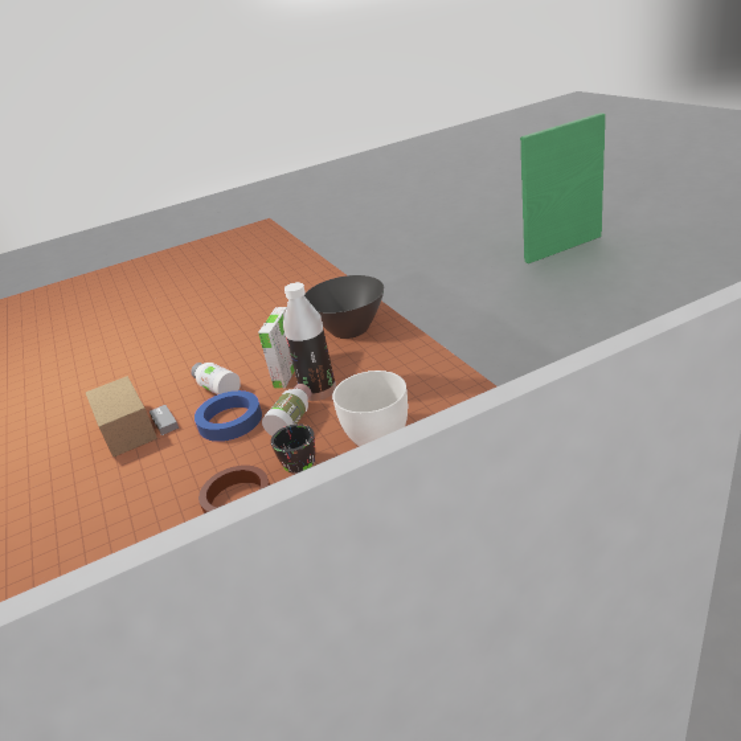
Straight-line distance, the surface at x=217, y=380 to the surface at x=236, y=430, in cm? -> 13
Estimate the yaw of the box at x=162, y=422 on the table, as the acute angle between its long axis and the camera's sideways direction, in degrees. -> 59
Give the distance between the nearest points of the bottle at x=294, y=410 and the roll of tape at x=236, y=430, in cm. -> 3
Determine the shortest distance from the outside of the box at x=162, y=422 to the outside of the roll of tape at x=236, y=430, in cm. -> 3
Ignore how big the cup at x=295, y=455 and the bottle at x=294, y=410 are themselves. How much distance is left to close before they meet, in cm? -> 3
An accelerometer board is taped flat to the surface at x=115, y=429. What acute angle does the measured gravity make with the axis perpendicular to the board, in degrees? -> 89
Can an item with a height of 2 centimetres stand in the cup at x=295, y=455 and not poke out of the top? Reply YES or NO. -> YES.
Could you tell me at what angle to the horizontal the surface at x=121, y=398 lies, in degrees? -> 0
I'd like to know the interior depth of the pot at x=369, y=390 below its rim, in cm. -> 7
